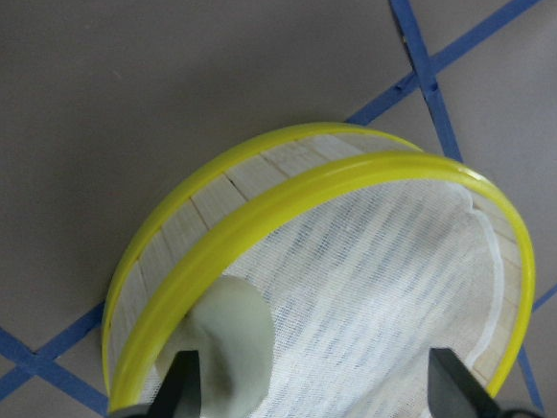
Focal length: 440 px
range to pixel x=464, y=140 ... 257 millimeters.
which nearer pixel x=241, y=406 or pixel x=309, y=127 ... Pixel x=241, y=406.
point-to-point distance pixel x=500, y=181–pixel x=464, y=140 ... 49 millimeters.
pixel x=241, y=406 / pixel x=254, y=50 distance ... 142 millimeters.
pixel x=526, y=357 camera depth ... 387 millimeters.
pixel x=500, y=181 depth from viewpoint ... 284 millimeters.
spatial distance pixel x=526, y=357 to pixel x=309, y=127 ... 320 millimeters.
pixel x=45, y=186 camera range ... 178 millimeters.
